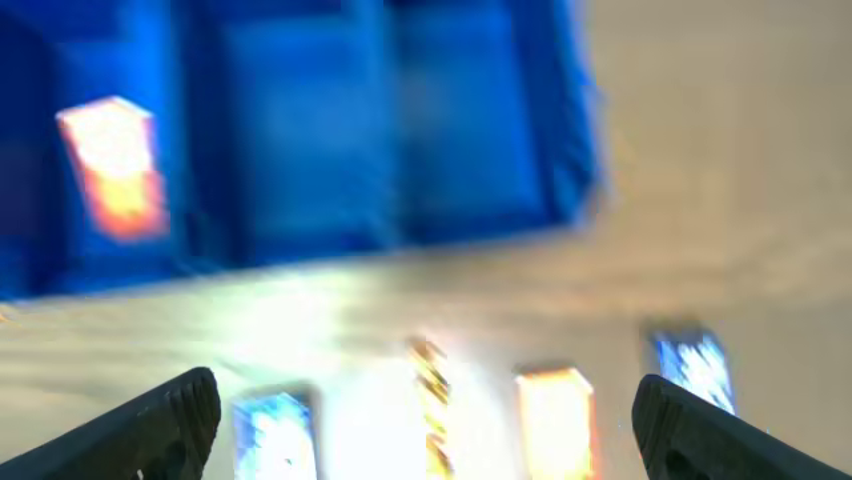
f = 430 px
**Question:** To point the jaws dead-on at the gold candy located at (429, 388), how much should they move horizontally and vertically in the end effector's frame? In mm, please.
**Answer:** It's 1 mm left and 126 mm down in the gripper's frame.

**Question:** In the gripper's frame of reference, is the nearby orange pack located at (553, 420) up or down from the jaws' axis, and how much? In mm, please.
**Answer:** Shift 145 mm down.

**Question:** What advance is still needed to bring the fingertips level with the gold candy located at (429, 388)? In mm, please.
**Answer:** About 128 mm along the axis.

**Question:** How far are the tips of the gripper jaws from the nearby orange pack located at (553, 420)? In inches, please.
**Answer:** 8.1 in away.

